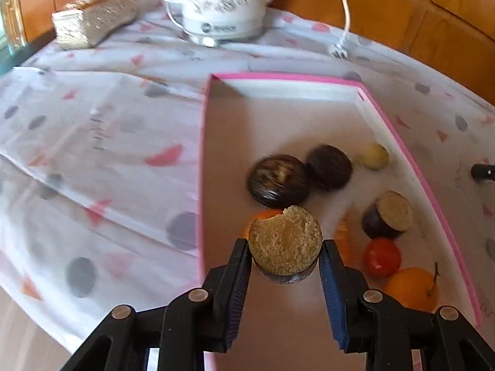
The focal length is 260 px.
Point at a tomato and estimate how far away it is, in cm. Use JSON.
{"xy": [381, 257], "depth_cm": 16.3}
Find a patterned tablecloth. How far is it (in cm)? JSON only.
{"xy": [88, 137], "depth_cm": 21.5}
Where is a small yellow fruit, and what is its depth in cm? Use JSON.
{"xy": [373, 156], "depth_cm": 23.4}
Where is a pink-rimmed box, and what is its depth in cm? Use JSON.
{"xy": [420, 175], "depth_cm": 21.5}
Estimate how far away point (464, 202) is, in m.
0.254
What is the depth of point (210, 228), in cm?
17.8
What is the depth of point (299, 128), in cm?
26.5
